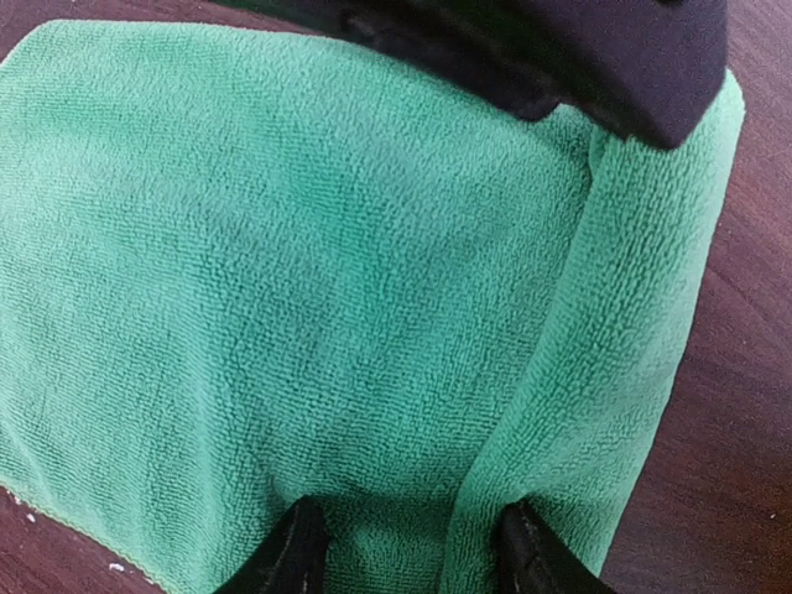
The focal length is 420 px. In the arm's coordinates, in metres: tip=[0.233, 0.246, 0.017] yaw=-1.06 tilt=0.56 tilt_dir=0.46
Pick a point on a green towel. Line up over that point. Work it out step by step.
Green towel: pixel (298, 272)
Spot straight below the gripper: (408, 519)
Error right in the image ≈ -0.023 m
Error up in the image ≈ 0.059 m
Image right, in the arm's axes = (cos(yaw), sin(yaw)) = (cos(-1.06), sin(-1.06)) = (0.489, -0.872)
Image up, in the arm's axes = (-sin(yaw), cos(yaw)) = (0.872, 0.489)
Move = error right × image right + error up × image up = -0.023 × (0.489, -0.872) + 0.059 × (0.872, 0.489) = (0.040, 0.049) m
Target = tip + move = (0.233, 0.246) + (0.040, 0.049) = (0.273, 0.295) m
Distance to move = √(0.040² + 0.049²) = 0.063 m
Lined up before the move (within 0.02 m)? 0.063 ≥ 0.02, so no
